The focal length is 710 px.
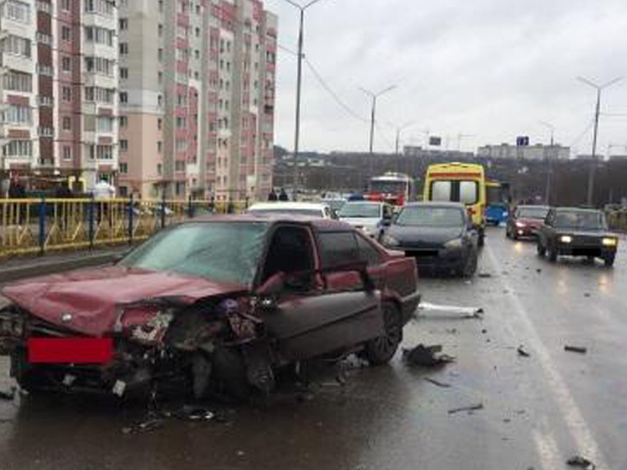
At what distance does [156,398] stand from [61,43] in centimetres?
6420

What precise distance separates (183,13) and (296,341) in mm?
79284

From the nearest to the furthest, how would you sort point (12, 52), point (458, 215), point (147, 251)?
point (147, 251) → point (458, 215) → point (12, 52)

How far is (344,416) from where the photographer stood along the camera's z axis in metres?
5.37

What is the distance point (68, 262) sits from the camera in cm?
1429

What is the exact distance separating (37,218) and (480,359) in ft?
33.7

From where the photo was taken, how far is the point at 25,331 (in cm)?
499

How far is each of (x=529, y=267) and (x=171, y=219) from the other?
10.2 meters

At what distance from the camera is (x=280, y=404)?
555 centimetres

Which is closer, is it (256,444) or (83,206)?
(256,444)

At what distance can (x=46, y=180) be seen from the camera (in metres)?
38.1

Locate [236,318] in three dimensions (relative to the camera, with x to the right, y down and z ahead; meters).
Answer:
(-0.56, 0.60, 5.16)

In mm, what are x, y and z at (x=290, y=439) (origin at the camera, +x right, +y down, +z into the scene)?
(-156, 1380, 4834)

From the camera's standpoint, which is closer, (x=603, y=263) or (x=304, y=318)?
(x=304, y=318)

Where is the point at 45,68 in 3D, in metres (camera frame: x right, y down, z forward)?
(-22.80, -14.14, 60.51)

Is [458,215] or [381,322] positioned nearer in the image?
[381,322]

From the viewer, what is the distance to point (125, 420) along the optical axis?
16.5ft

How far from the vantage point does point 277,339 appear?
532 centimetres

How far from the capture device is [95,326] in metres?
4.67

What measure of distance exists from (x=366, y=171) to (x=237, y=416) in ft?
190

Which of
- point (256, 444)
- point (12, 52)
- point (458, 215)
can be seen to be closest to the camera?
point (256, 444)

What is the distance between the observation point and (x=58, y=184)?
123 ft

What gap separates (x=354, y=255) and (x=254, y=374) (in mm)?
1999
